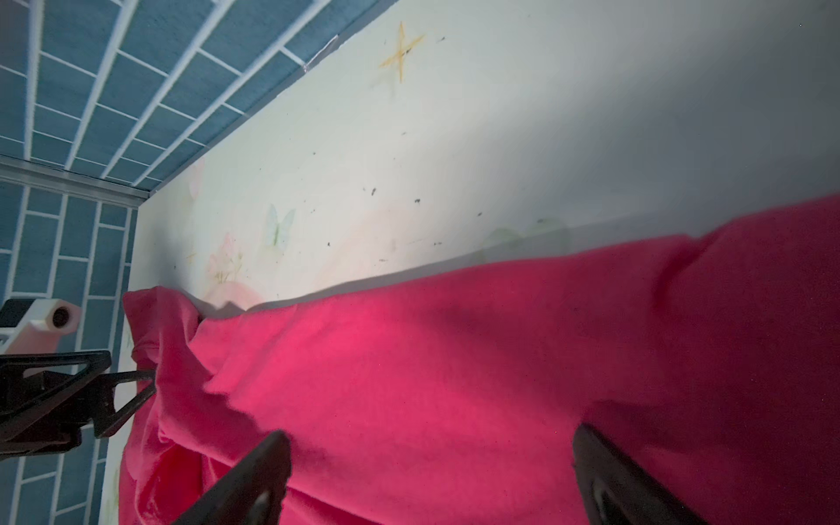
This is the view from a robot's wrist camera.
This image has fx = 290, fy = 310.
**Give me the fingertip distance to the cloth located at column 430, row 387.
[A] 1 centimeter
[B] 3 centimeters**
B

